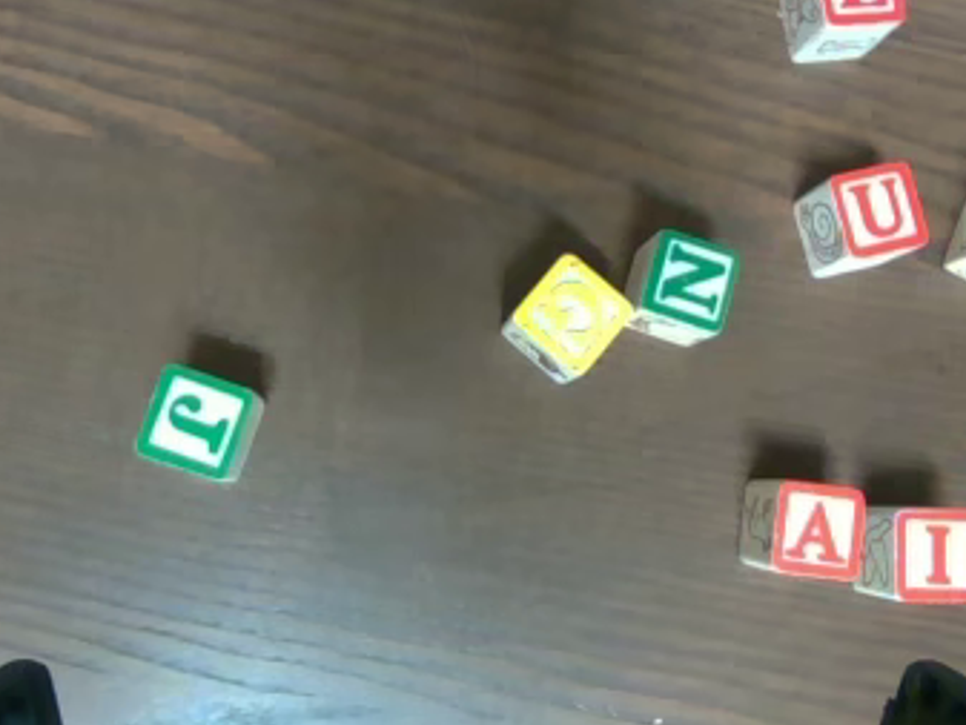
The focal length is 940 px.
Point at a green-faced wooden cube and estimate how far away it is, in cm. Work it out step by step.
Pixel: (207, 411)
Edge pixels: (151, 408), (252, 441)
Size in the image = sqrt((252 - 151)**2 + (441 - 408)**2) = 106 px
Actual size ~ 3.2 cm
Distance = focal length * actual size / size in the image = 940 * 3.2 / 106 = 28.4 cm
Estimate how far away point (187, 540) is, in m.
0.32
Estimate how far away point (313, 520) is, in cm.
32.0
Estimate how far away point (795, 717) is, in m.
0.33
